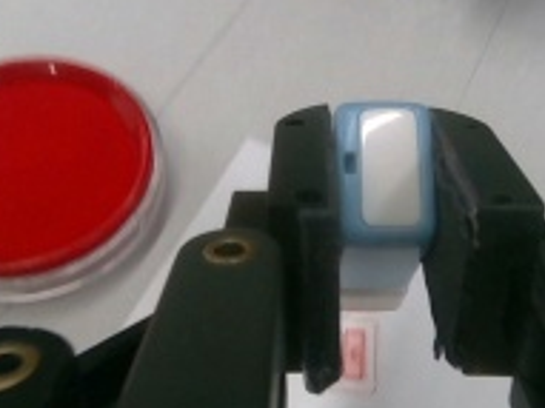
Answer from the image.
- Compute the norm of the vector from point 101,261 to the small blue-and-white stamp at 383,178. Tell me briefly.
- ~10.6 centimeters
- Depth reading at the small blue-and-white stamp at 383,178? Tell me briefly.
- Estimated at 10.2 centimeters.
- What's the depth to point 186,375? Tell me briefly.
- The camera is 6.0 centimeters from point 186,375.
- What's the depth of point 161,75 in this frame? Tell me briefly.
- The depth is 22.6 centimeters.
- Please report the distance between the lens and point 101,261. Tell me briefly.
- I'd say 18.2 centimeters.
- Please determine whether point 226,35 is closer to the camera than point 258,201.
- no
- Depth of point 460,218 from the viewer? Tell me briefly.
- I'd say 8.7 centimeters.
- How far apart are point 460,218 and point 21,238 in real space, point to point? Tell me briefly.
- My estimate is 13.4 centimeters.
